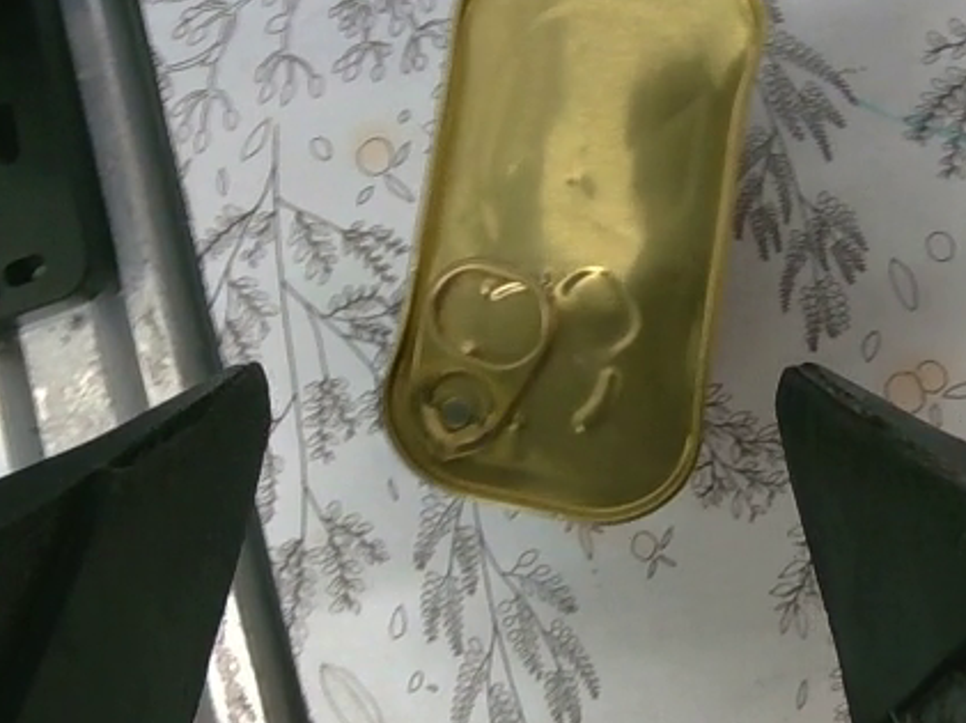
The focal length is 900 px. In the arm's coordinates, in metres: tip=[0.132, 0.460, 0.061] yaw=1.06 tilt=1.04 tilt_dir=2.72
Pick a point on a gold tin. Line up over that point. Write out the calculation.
Gold tin: at (549, 377)
Spot straight below the gripper: (528, 387)
Gap right in the image ≈ 0.003 m
Gap up in the image ≈ 0.001 m
Image right, in the arm's axes = (cos(yaw), sin(yaw)) = (cos(1.06), sin(1.06)) = (0.489, 0.872)
Image up, in the arm's axes = (-sin(yaw), cos(yaw)) = (-0.872, 0.489)
Move = gap right × image right + gap up × image up = 0.003 × (0.489, 0.872) + 0.001 × (-0.872, 0.489) = (0.001, 0.003) m
Goal = tip + move = (0.132, 0.460) + (0.001, 0.003) = (0.133, 0.463) m
Distance to move = √(0.001² + 0.003²) = 0.003 m
Lined up before the move (within 0.02 m)? 0.003 < 0.02, so yes
